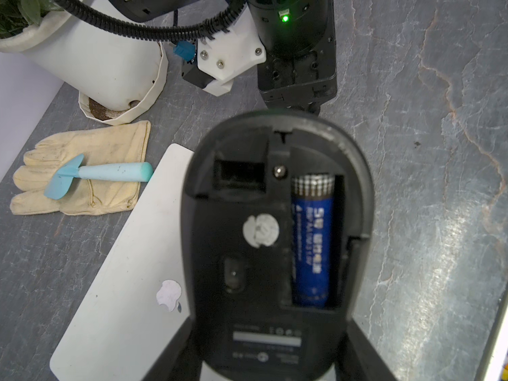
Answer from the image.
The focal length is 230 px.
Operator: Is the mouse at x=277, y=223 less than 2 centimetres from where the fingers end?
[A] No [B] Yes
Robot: A
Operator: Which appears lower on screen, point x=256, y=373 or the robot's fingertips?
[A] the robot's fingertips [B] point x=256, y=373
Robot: B
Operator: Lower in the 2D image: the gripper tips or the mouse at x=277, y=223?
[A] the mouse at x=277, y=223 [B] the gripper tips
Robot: B
